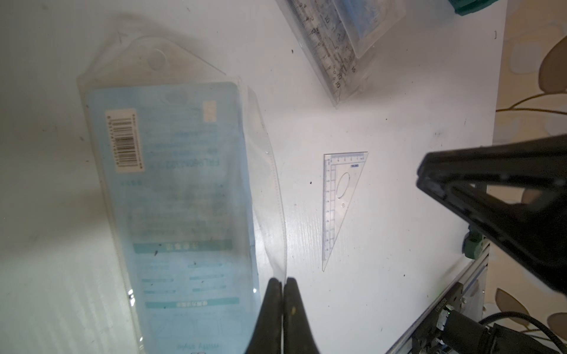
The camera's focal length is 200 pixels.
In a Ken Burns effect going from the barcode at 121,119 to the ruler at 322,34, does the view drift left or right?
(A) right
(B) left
(A)

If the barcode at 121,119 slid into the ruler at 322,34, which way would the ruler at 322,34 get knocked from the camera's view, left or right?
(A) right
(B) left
(A)

